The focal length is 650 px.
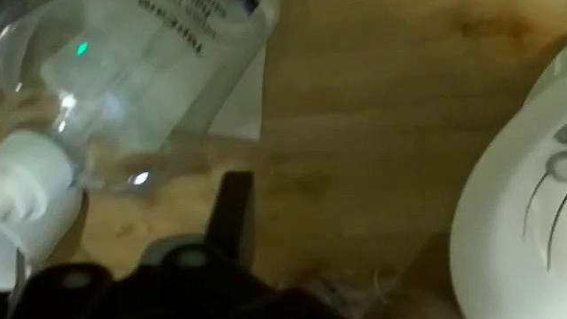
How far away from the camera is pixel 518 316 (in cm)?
35.2

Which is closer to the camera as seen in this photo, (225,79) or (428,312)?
(225,79)

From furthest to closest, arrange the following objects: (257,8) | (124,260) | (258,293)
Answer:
(124,260), (257,8), (258,293)

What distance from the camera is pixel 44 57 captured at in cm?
29.2

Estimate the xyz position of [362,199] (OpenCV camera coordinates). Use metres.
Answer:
(0.062, 0.031, 0.506)

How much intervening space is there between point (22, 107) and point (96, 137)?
0.04 meters

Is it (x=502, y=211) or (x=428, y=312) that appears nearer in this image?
(x=502, y=211)

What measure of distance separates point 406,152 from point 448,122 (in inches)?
1.58

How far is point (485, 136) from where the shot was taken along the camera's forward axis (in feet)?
1.46

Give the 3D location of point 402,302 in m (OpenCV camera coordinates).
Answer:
(0.102, 0.123, 0.559)

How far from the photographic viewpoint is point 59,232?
568 mm

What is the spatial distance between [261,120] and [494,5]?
187mm

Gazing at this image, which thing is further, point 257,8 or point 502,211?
point 257,8

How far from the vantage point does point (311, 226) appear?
0.54 metres

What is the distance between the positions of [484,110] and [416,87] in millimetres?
48

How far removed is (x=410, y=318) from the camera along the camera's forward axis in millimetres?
566

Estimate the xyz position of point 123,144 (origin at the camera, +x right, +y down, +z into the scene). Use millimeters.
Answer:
(-74, -7, 304)

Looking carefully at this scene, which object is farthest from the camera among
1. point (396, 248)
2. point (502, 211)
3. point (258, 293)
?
point (396, 248)

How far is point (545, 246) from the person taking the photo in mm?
383

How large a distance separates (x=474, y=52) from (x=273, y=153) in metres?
0.17

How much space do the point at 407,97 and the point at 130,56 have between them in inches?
8.27

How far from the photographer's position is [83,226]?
2.016ft

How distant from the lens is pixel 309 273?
552 millimetres
